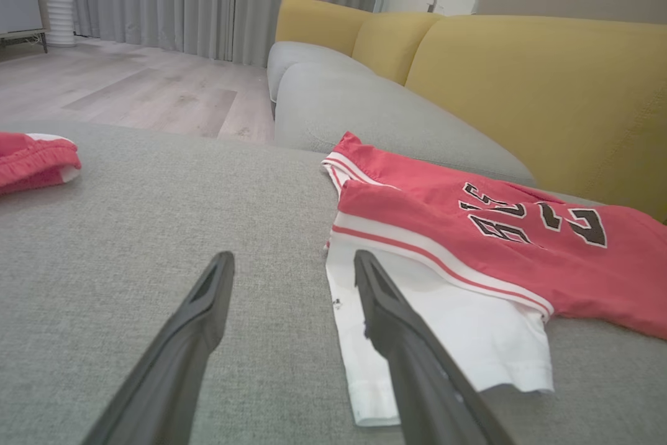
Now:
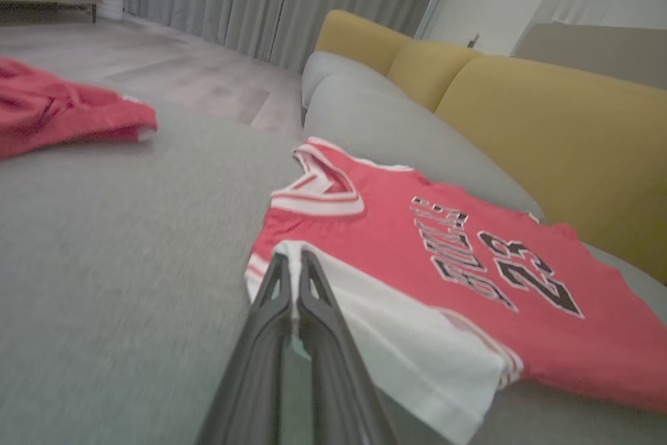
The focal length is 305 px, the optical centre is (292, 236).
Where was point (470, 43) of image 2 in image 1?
[430, 8]
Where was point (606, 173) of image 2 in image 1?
[587, 120]
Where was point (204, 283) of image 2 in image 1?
[134, 352]
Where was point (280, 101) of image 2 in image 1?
[248, 99]
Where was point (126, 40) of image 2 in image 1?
[81, 64]
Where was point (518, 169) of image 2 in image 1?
[497, 130]
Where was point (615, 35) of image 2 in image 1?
out of view
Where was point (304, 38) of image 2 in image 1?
[263, 31]
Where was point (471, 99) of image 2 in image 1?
[439, 65]
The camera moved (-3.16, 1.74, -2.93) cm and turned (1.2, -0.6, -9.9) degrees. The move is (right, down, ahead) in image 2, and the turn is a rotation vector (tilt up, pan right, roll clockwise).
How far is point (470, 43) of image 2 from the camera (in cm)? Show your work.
Match in image 1: (430, 8)
Lens distortion: too large to triangulate
Depth ≈ 196.8 cm
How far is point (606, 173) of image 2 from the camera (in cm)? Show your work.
Match in image 1: (587, 120)
Lens distortion: too large to triangulate
Depth ≈ 64.1 cm
